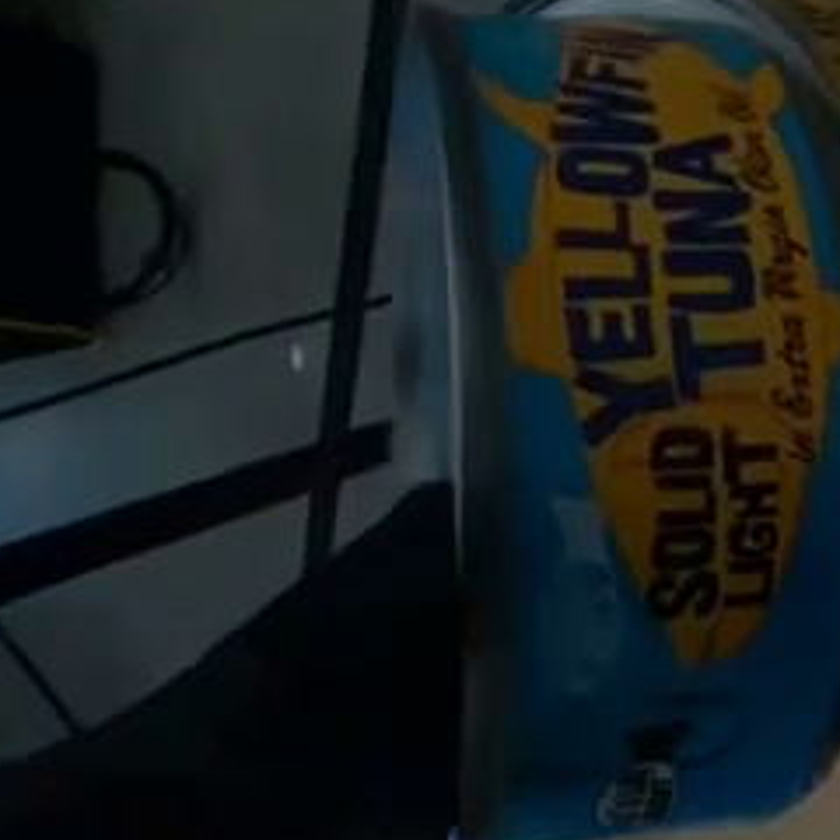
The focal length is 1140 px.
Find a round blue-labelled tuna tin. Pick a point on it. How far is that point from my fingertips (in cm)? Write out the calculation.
Where the fingertips would meet: at (673, 543), depth: about 11.0 cm
Round blue-labelled tuna tin: at (642, 376), depth: about 8.5 cm
Ahead = object depth - fingertip depth = 8.5 - 11.0 = -2.5 cm
Right of the fingertips: about -0.5 cm
Down from the fingertips: about -1.7 cm
Distance = sqrt(ahead^2 + right^2 + down^2) = sqrt((-2.5)^2 + (-0.5)^2 + (-1.7)^2) = 3.1 cm
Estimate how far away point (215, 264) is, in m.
1.802
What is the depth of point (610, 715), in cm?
8.6
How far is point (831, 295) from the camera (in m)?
0.090
